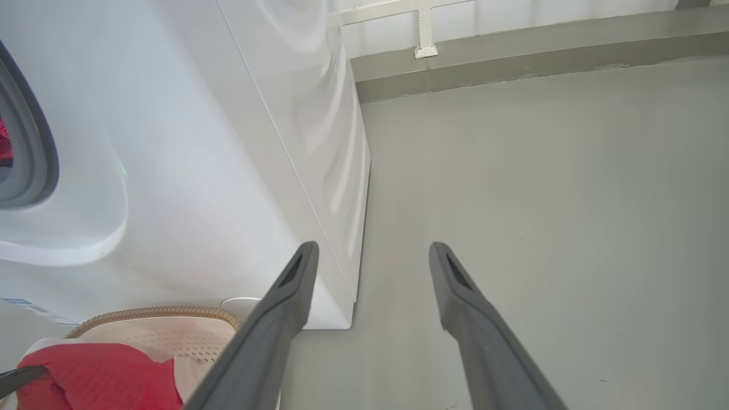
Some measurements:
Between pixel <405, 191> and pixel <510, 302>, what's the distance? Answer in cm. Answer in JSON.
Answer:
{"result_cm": 28.5}
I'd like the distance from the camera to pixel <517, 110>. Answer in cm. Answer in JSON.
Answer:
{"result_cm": 70.0}
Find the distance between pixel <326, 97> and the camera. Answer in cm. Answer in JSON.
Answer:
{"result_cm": 35.2}
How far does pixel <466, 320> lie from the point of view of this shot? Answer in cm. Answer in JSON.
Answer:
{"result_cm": 7.0}
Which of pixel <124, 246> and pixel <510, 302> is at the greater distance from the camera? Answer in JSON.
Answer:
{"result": "pixel <510, 302>"}
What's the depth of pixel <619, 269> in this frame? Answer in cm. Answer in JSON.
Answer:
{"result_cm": 38.8}
